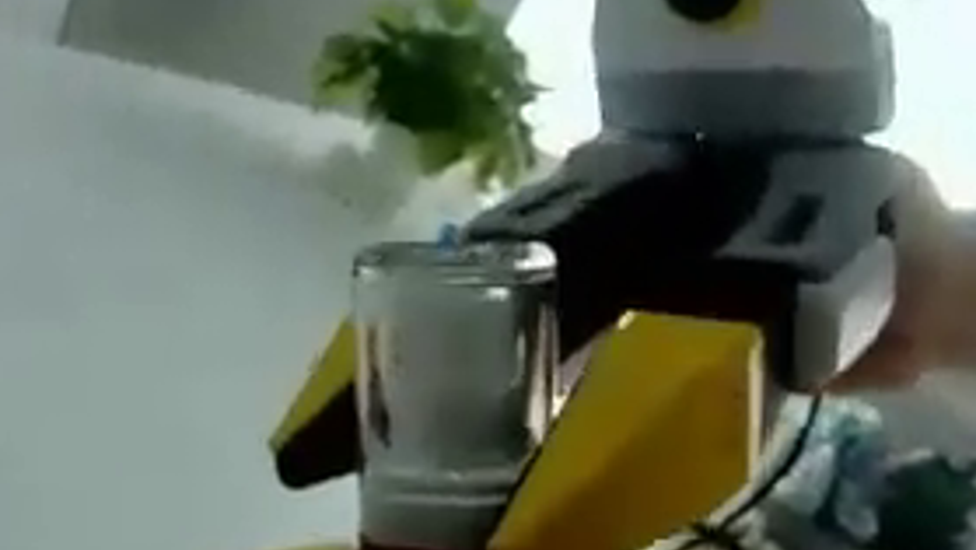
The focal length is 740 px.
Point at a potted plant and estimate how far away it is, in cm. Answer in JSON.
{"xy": [435, 75], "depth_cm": 111.0}
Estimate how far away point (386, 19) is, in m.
1.148
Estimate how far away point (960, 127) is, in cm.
207.3
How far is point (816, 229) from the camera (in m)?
0.124
